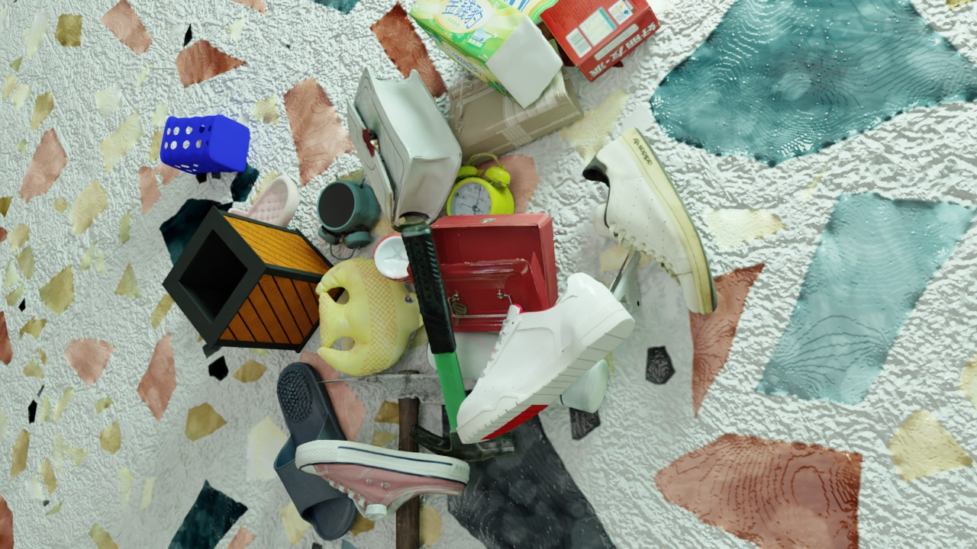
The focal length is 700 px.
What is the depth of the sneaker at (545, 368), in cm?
79.2
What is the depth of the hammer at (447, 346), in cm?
83.5
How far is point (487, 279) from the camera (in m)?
0.813
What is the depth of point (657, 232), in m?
0.769
